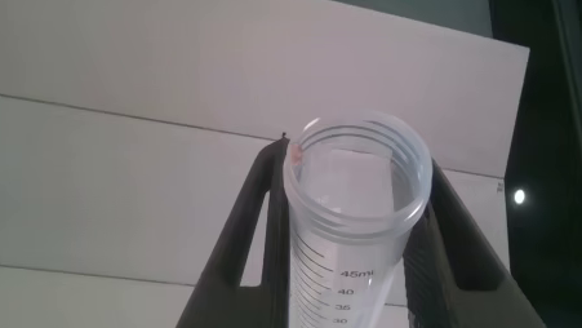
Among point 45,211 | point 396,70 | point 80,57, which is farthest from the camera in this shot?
point 396,70

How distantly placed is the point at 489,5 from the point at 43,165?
365.9cm

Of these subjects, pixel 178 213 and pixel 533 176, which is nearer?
pixel 178 213

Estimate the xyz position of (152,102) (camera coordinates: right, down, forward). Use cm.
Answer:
(-35.2, -15.6, 109.1)

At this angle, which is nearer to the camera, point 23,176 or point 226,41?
point 23,176

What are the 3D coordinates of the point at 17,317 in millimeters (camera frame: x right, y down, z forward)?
(-520, 291, 804)

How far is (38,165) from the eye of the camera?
988 millimetres

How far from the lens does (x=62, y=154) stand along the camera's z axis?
100.7cm

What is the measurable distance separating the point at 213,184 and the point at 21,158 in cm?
44.0

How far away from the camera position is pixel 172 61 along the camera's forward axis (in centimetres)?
109.7

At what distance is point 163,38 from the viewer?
3.582 feet

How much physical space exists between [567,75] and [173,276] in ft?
9.54

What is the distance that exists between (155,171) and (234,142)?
208 mm

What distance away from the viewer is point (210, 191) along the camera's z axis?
1052 millimetres

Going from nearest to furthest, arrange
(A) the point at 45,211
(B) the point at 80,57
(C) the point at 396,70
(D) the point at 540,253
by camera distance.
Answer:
(A) the point at 45,211 → (B) the point at 80,57 → (C) the point at 396,70 → (D) the point at 540,253

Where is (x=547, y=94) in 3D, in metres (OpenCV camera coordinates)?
(1.812, -0.487, 2.876)

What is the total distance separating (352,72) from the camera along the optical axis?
3.853 ft

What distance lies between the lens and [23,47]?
1.03m

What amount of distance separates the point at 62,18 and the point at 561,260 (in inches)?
117.28

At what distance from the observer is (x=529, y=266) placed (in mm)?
2841

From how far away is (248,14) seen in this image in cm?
112.1

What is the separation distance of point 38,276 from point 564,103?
3088 millimetres

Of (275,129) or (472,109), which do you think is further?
(472,109)
